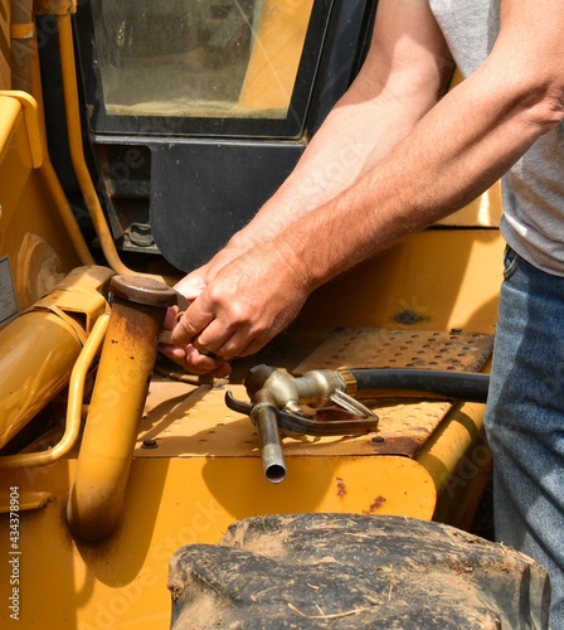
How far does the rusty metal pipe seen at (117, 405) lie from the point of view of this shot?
1.68 m.
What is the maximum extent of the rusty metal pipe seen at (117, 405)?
0.25 m.
